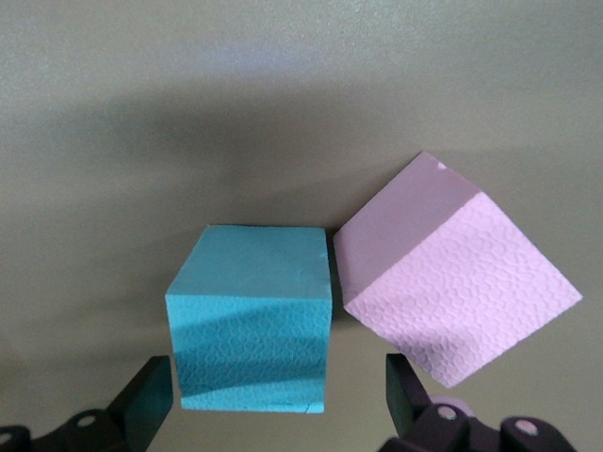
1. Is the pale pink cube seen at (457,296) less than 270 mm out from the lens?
yes
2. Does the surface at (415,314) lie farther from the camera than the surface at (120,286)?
no
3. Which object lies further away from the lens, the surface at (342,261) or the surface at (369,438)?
surface at (369,438)
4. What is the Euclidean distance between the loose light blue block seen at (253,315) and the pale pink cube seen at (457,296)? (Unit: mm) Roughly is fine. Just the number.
70
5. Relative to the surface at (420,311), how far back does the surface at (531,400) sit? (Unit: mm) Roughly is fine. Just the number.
105
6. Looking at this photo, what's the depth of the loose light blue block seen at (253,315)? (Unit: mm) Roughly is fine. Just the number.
130
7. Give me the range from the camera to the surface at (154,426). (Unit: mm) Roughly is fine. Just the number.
131
